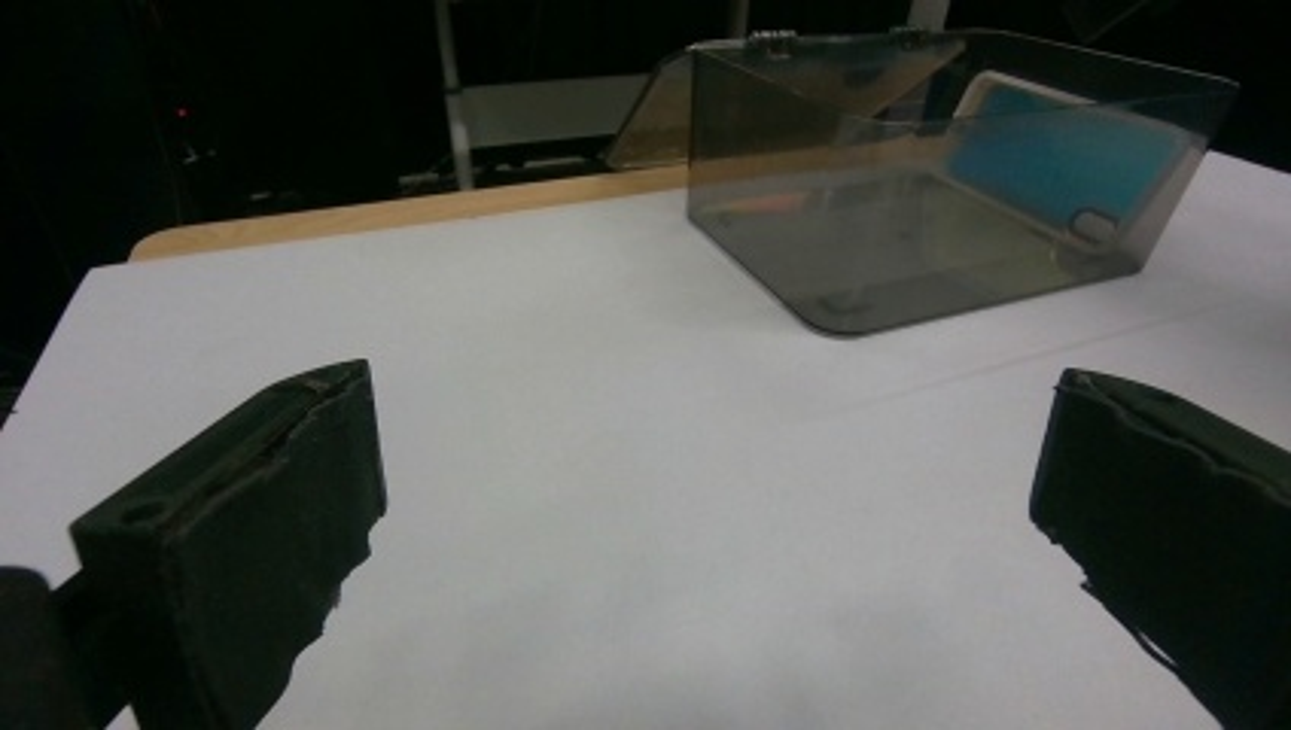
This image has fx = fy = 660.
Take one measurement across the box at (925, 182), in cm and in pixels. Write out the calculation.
True span ≈ 25.5 cm
Edge pixels: (689, 182), (1185, 182)
Apparent span = 1185 - 689 = 496 px
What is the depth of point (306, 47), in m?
1.460
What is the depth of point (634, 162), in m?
0.517
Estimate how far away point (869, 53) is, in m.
0.419
